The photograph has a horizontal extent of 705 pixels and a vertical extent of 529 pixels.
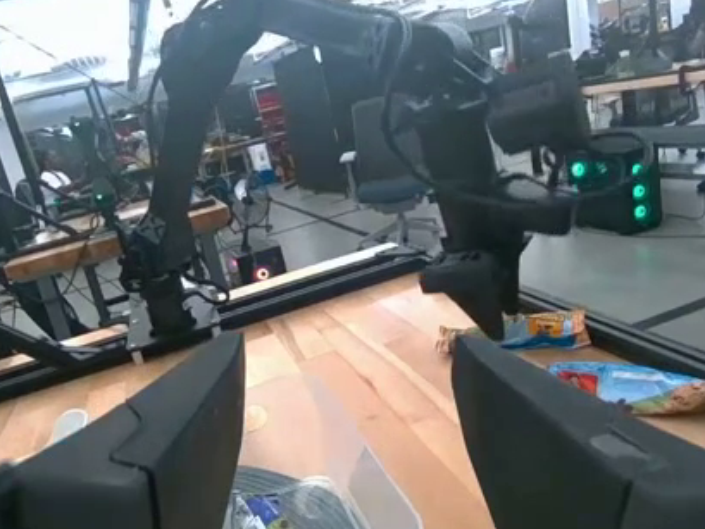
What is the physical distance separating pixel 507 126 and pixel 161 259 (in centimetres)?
44.5

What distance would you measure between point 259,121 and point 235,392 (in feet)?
17.048

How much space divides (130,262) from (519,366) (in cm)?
68.8

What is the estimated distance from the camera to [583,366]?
44.9cm

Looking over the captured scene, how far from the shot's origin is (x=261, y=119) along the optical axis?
16.559 feet

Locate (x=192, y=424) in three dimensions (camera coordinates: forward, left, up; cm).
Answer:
(6.8, 2.0, -2.0)

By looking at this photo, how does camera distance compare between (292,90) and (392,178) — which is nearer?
(392,178)

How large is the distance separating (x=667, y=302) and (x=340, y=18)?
252.4 centimetres

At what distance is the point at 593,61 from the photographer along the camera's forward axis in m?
3.663

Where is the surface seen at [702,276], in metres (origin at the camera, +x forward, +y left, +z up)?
(2.737, -1.628, -0.058)

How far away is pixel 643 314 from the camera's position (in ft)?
8.189

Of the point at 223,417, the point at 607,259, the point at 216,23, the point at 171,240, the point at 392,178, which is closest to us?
the point at 223,417

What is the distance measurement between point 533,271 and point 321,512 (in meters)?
3.047

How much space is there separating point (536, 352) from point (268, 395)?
0.860ft

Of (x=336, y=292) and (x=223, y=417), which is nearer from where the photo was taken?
(x=223, y=417)

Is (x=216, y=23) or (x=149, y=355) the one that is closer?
(x=216, y=23)

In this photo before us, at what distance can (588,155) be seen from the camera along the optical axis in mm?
3615

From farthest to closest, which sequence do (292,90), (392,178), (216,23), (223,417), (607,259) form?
(292,90) > (392,178) > (607,259) > (216,23) > (223,417)

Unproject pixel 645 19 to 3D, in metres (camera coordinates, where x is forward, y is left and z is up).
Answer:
(3.604, -1.807, 1.520)

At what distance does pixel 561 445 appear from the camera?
72mm

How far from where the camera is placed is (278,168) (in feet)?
17.209

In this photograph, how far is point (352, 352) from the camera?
61.2cm

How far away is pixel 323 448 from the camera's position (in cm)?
45.2
